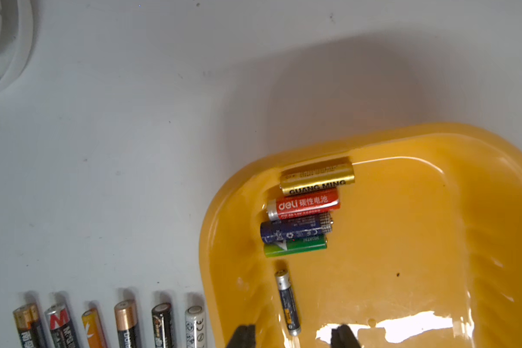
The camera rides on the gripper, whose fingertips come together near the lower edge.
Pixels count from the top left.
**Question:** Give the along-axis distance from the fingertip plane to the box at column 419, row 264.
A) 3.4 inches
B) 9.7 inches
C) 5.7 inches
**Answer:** A

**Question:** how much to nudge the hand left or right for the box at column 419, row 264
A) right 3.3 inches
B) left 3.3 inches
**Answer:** A

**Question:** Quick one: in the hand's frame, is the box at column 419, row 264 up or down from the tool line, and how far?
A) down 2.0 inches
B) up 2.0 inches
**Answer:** A

